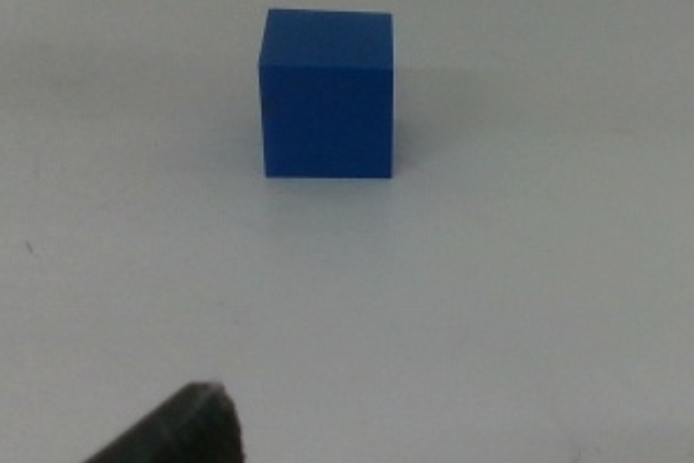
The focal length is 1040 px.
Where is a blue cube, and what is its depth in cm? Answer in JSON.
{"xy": [329, 47], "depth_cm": 42.1}
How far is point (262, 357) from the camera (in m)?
0.335
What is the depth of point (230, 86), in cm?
49.5
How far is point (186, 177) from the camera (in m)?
0.423
